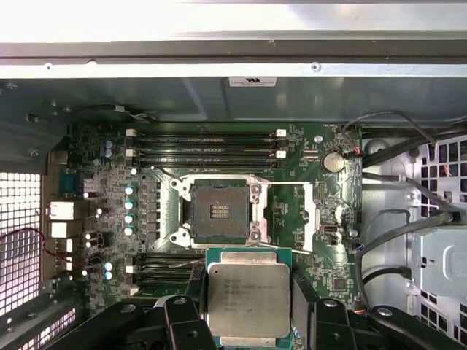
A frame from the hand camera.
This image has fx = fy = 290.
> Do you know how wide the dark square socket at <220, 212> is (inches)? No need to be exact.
2in
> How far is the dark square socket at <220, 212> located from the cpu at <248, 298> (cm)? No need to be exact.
15cm
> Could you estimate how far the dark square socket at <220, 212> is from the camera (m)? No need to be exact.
0.30m
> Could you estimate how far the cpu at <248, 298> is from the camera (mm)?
145mm
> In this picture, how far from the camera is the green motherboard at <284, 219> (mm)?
296mm
